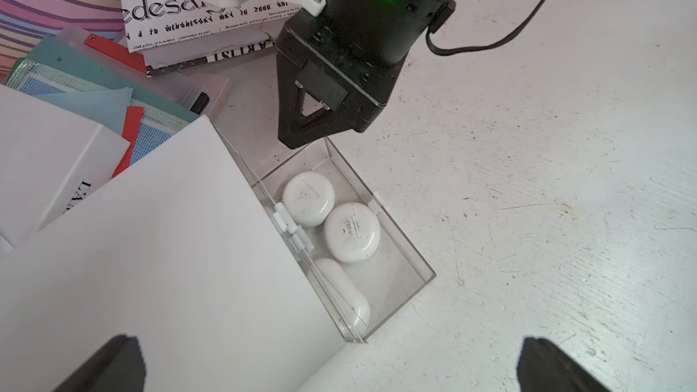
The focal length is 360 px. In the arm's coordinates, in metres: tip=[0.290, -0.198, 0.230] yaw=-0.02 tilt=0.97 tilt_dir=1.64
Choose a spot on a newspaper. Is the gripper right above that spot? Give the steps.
Newspaper: pixel (162, 15)
Spot straight below the gripper: (385, 361)
Error right in the picture ≈ -0.210 m
Error up in the picture ≈ 0.297 m
Picture right, in the arm's axes = (cos(yaw), sin(yaw)) = (cos(-0.02), sin(-0.02)) = (1.000, -0.020)
Picture up, in the arm's axes = (-sin(yaw), cos(yaw)) = (0.020, 1.000)
Move = error right × picture right + error up × picture up = -0.210 × (1.000, -0.020) + 0.297 × (0.020, 1.000) = (-0.204, 0.301) m
New position = tip + move = (0.290, -0.198) + (-0.204, 0.301) = (0.086, 0.103) m
Length of the move = √((-0.204)² + 0.301²) = 0.364 m
Lined up (within 0.02 m)? 0.364 ≥ 0.02, so no
